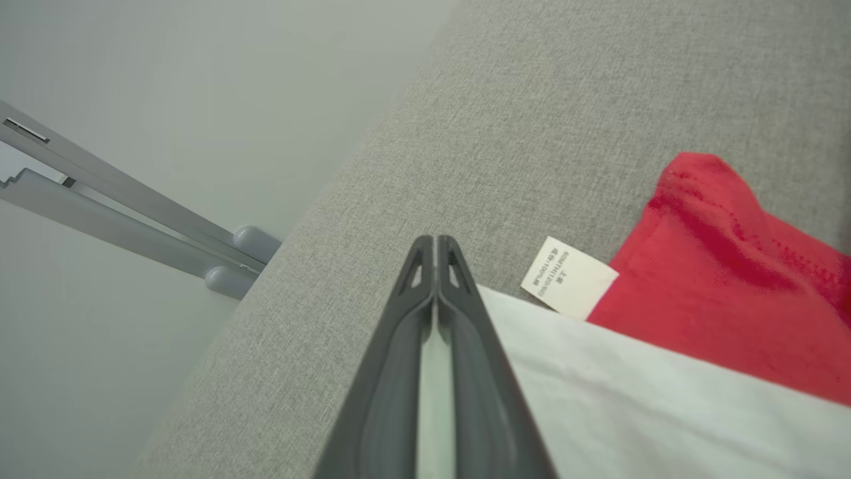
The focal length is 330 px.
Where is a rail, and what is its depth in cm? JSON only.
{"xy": [131, 224], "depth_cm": 38.9}
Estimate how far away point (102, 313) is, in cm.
38.7
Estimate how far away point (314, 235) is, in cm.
23.5
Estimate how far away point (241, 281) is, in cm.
50.7
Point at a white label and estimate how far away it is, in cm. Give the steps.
Pixel: (568, 277)
Opposite edges: (533, 261), (600, 298)
Span in pixels = √((600 − 533)² + (298 − 261)²) = 77 px
True span ≈ 3.1 cm
Depth = focal length × true span / span in pixels = 330 × 3.1 / 77 = 13.3 cm
